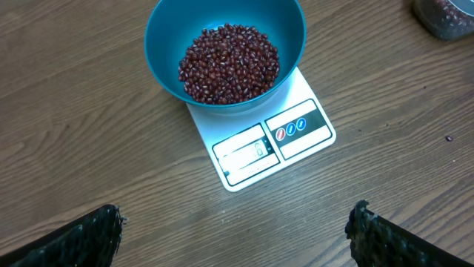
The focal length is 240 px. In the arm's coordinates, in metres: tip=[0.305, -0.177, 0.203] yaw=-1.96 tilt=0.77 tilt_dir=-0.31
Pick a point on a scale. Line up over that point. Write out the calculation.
Scale: at (262, 138)
Spot straight below the gripper: (249, 213)
Gap right in the image ≈ 0.018 m
Gap up in the image ≈ 0.088 m
Image right, in the arm's axes = (cos(yaw), sin(yaw)) = (cos(-1.96), sin(-1.96)) = (-0.379, -0.925)
Image up, in the arm's axes = (-sin(yaw), cos(yaw)) = (0.925, -0.379)
Move = gap right × image right + gap up × image up = 0.018 × (-0.379, -0.925) + 0.088 × (0.925, -0.379) = (0.075, -0.050) m
Goal = tip + move = (0.305, -0.177) + (0.075, -0.050) = (0.380, -0.227) m
Distance to move = √(0.075² + (-0.050)²) = 0.090 m
Already lined up (within 0.02 m)? 0.090 ≥ 0.02, so no
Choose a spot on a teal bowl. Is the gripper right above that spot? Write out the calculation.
Teal bowl: at (180, 18)
Spot straight below the gripper: (249, 213)
Gap right in the image ≈ -0.078 m
Gap up in the image ≈ 0.223 m
Image right, in the arm's axes = (cos(yaw), sin(yaw)) = (cos(-1.96), sin(-1.96)) = (-0.379, -0.925)
Image up, in the arm's axes = (-sin(yaw), cos(yaw)) = (0.925, -0.379)
Move = gap right × image right + gap up × image up = -0.078 × (-0.379, -0.925) + 0.223 × (0.925, -0.379) = (0.236, -0.012) m
Goal = tip + move = (0.305, -0.177) + (0.236, -0.012) = (0.541, -0.189) m
Distance to move = √(0.236² + (-0.012)²) = 0.236 m
Lined up (within 0.02 m)? 0.236 ≥ 0.02, so no
